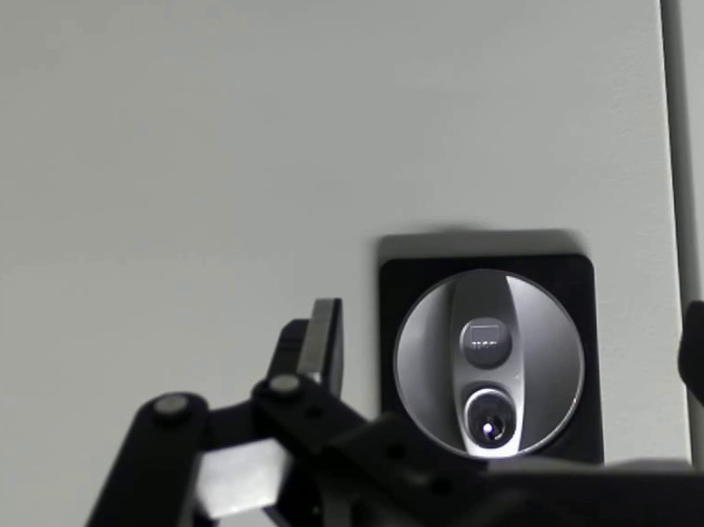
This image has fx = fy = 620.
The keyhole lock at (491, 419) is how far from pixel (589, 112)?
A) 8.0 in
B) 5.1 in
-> B) 5.1 in
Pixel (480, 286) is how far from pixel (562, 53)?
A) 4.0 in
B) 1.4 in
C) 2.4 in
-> A) 4.0 in
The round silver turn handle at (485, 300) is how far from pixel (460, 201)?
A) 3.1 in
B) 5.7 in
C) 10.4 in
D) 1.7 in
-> D) 1.7 in
